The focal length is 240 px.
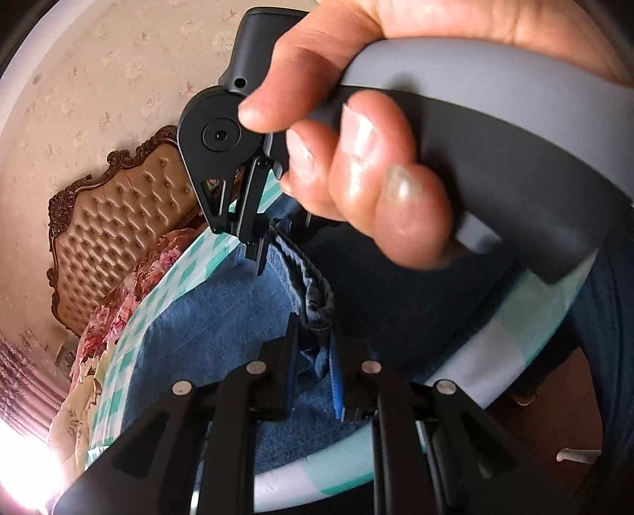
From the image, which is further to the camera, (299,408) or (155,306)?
(155,306)

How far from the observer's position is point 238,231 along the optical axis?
0.152 m

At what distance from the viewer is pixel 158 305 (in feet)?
1.518

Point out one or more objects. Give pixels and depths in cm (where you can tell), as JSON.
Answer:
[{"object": "pants", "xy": [317, 305], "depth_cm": 11.5}, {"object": "green-and-white checked sheet", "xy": [178, 277]}, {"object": "tufted tan headboard", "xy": [111, 222], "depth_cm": 123.5}]

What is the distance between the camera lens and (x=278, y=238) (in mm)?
161

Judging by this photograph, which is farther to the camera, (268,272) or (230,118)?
(268,272)

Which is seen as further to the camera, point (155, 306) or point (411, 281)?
point (155, 306)

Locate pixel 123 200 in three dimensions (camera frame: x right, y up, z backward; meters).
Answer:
(-1.276, 0.391, -1.205)

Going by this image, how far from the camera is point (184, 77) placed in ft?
3.437

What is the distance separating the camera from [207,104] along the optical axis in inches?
3.01

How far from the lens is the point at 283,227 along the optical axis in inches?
6.91

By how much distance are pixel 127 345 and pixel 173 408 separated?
61.2cm

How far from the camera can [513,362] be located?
0.066m

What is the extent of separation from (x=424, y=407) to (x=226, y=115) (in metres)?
0.130

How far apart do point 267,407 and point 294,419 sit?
0.171 ft

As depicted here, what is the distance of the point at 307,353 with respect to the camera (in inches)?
4.36

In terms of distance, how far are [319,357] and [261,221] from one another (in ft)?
0.316

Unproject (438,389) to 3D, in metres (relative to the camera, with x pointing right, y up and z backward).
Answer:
(0.039, -0.042, -0.063)
